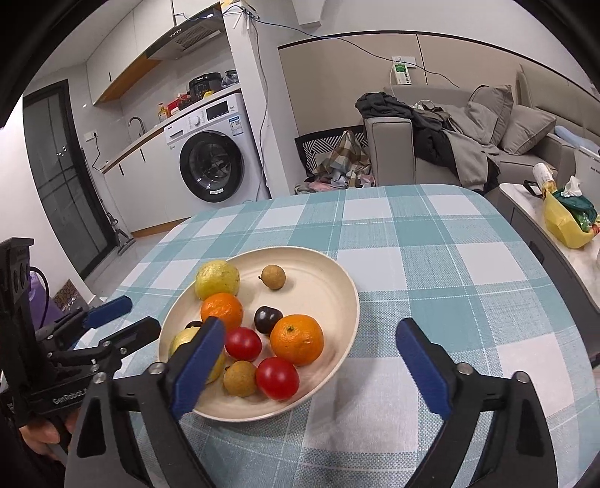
I want to know how far the longan located at (274, 277) is from the camera. [inches]
9.3
what depth is the plate located at (319, 285) at
[inches]
9.3
Compute the norm of the vector from the longan located at (274, 277) to the spot at pixel (274, 360). [inches]
4.1
How far is the spot at pixel (353, 130) from where the picture was taken (inches)?
61.0
I want to know how far the spot at pixel (274, 360) is from the camera. [inches]
5.8
Which object has the greater depth, the spot at pixel (373, 327) or the spot at pixel (291, 396)?
spot at pixel (373, 327)
Compared with the spot at pixel (313, 82), is the spot at pixel (227, 73) farther from the camera? Yes or no?
No
i need the depth for the spot at pixel (381, 394)
[inches]
5.5
